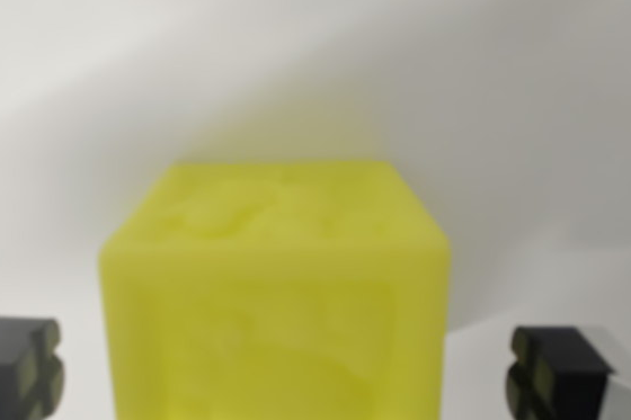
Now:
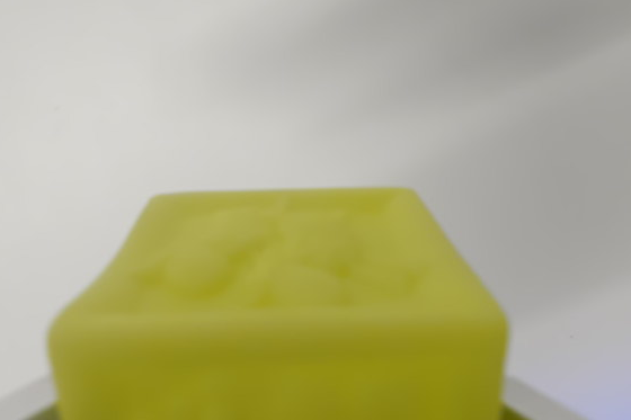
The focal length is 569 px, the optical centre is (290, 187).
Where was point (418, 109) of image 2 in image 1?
[599, 241]
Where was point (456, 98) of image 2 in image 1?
out of view
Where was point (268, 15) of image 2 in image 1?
[223, 10]
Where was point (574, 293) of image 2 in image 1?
out of view
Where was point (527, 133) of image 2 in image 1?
out of view
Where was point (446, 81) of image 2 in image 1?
out of view
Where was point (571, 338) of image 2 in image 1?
out of view
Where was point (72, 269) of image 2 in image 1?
out of view
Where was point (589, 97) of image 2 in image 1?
out of view
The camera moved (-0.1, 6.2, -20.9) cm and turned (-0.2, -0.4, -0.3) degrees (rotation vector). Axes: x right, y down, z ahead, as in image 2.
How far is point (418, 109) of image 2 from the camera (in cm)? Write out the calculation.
In image 1: (599, 241)
Lens distortion: small
Corrected for the turn = (599, 241) rotated by (0.2, 0.4, 0.3) degrees = (604, 241)
Disparity in x = 604 − 418 = 186 px
Pixels from centre = 604 − 290 = 314 px
Depth = (focal length × move right − pixels from centre × move ahead) ÷ disparity = (569 × (-0.1) − 314 × (-20.9)) ÷ 186 = (-56.9 − (-6562.6)) ÷ 186 = 6505.7 ÷ 186 = 35.0 cm
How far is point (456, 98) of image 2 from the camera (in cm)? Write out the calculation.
In image 1: out of view, so can't triangulate
Depth by eye ≈ 34.9 cm
